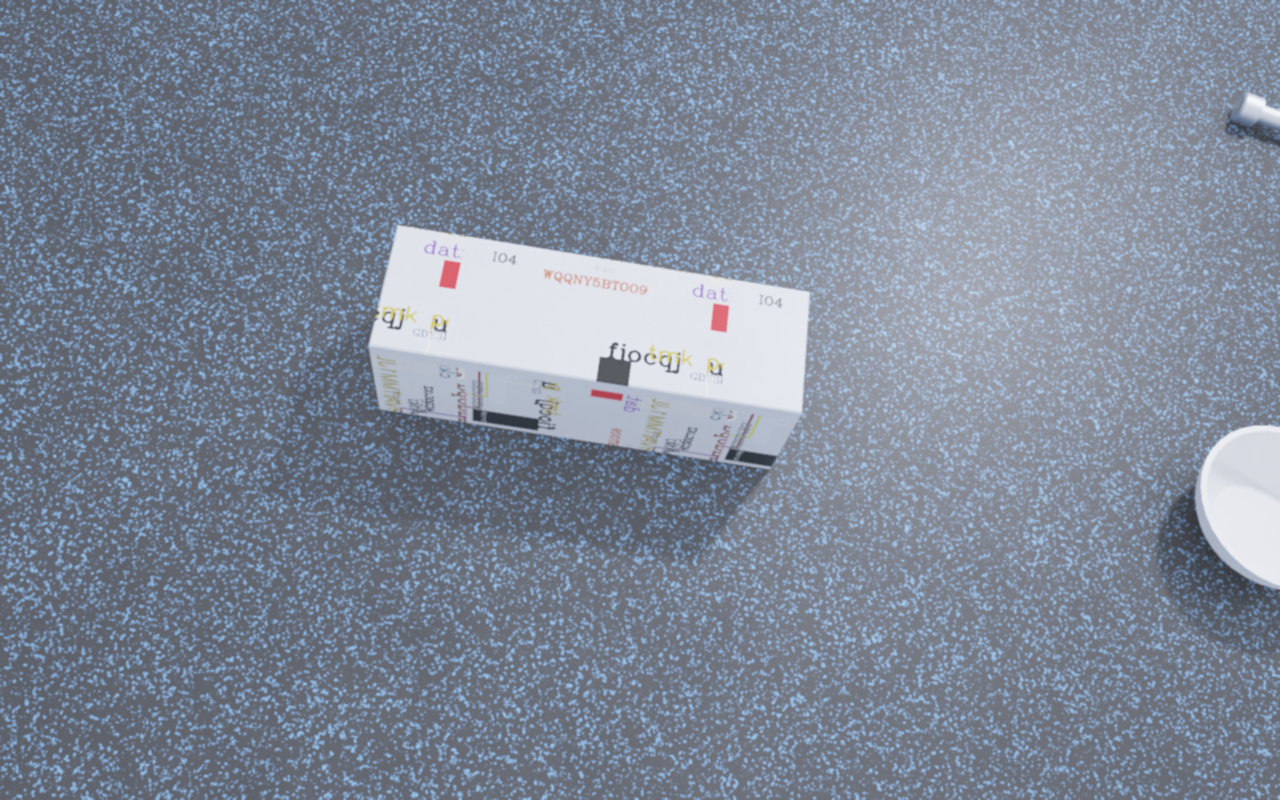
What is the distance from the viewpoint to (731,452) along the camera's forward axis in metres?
0.62

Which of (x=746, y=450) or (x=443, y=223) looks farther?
(x=443, y=223)

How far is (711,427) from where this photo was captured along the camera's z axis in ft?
1.96

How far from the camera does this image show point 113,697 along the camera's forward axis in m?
0.55

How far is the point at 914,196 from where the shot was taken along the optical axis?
719mm

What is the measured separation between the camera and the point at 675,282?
0.59 meters

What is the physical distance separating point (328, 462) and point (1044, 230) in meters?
0.42

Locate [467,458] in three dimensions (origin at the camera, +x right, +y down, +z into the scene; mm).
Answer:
(-86, 29, 619)

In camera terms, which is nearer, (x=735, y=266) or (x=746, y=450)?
(x=746, y=450)

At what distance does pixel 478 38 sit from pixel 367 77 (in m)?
0.07

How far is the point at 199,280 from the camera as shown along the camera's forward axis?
64.3 cm

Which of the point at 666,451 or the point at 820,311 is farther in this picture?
the point at 820,311

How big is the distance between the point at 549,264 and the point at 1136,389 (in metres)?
0.33

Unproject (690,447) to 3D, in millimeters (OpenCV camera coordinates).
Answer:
(25, 24, 621)

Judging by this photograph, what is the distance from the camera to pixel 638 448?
2.067 feet

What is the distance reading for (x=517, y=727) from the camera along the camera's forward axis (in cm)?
56.6

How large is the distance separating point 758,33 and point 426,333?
320 mm

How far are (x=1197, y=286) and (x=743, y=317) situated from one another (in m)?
0.30

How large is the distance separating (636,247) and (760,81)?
142 mm

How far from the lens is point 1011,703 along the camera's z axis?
0.60 m

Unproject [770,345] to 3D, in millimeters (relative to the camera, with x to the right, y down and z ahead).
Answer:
(61, -26, 584)
